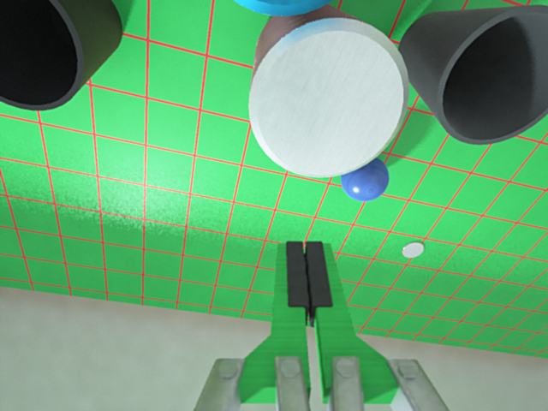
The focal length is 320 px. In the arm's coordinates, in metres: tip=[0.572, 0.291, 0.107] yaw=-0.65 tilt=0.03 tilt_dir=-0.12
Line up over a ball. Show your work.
Ball: pixel (366, 181)
Where the gripper would land: (292, 171)
Error right in the image ≈ 0.065 m
Error up in the image ≈ -0.049 m
Image right, in the arm's axes = (cos(yaw), sin(yaw)) = (cos(-0.65), sin(-0.65)) = (0.796, -0.605)
Image up, in the arm's axes = (-sin(yaw), cos(yaw)) = (0.605, 0.796)
Move = error right × image right + error up × image up = 0.065 × (0.796, -0.605) + (-0.049) × (0.605, 0.796) = (0.022, -0.078) m
Goal = tip + move = (0.572, 0.291) + (0.022, -0.078) = (0.594, 0.213) m
Length of the move = √(0.022² + (-0.078)²) = 0.081 m
Already lined up (within 0.02 m)? 0.081 ≥ 0.02, so no
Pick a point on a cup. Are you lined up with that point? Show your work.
Cup: pixel (485, 71)
Where the gripper would land: (292, 171)
Error right in the image ≈ 0.128 m
Error up in the image ≈ 0.033 m
Image right, in the arm's axes = (cos(yaw), sin(yaw)) = (cos(-0.65), sin(-0.65)) = (0.796, -0.605)
Image up, in the arm's axes = (-sin(yaw), cos(yaw)) = (0.605, 0.796)
Move = error right × image right + error up × image up = 0.128 × (0.796, -0.605) + 0.033 × (0.605, 0.796) = (0.122, -0.051) m
Goal = tip + move = (0.572, 0.291) + (0.122, -0.051) = (0.694, 0.240) m
Length of the move = √(0.122² + (-0.051)²) = 0.132 m
Lined up (within 0.02 m)? 0.132 ≥ 0.02, so no
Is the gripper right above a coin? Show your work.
Coin: pixel (413, 249)
Where the gripper would land: (292, 171)
Error right in the image ≈ 0.143 m
Error up in the image ≈ -0.159 m
Image right, in the arm's axes = (cos(yaw), sin(yaw)) = (cos(-0.65), sin(-0.65)) = (0.796, -0.605)
Image up, in the arm's axes = (-sin(yaw), cos(yaw)) = (0.605, 0.796)
Move = error right × image right + error up × image up = 0.143 × (0.796, -0.605) + (-0.159) × (0.605, 0.796) = (0.018, -0.213) m
Goal = tip + move = (0.572, 0.291) + (0.018, -0.213) = (0.590, 0.078) m
Length of the move = √(0.018² + (-0.213)²) = 0.214 m
Lined up (within 0.02 m)? 0.214 ≥ 0.02, so no
